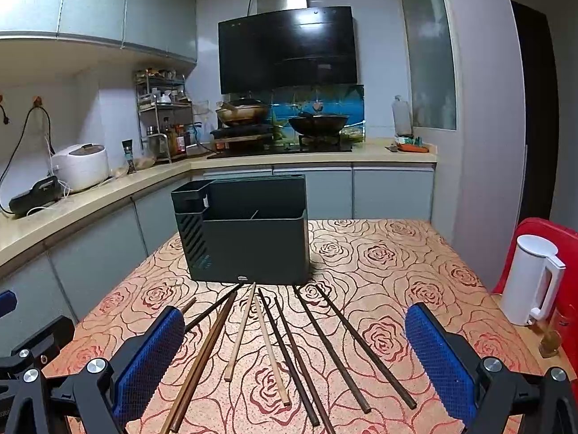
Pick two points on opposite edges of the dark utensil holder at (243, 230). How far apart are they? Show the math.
Physical span ≈ 16.9 cm
Edge pixels: (237, 179), (243, 282)
Span in pixels = sqrt((243 - 237)^2 + (282 - 179)^2) = 103 px
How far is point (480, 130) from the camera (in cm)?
76.9
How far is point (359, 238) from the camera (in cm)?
58.7
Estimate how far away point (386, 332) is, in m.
0.317
